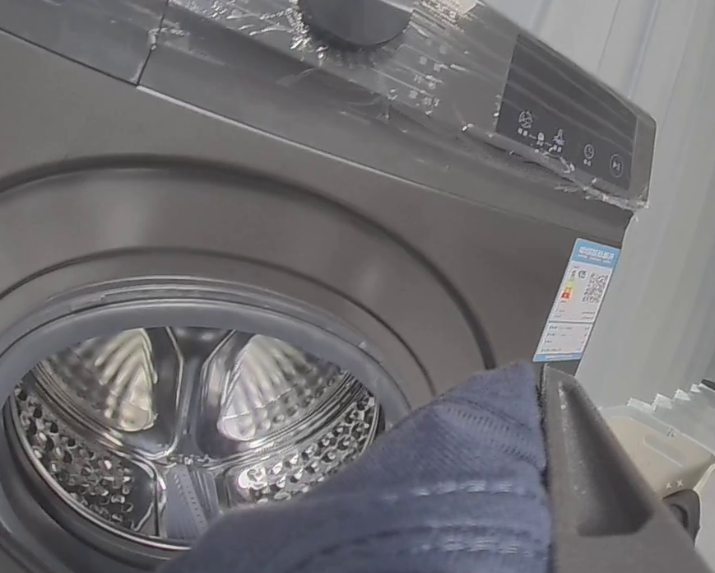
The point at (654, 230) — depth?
1170 millimetres.
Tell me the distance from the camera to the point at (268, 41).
187 millimetres.
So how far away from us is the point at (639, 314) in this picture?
1308 millimetres.
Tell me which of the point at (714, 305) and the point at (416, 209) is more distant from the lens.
The point at (714, 305).
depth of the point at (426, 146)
238 millimetres.
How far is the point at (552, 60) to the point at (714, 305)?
1980 millimetres.
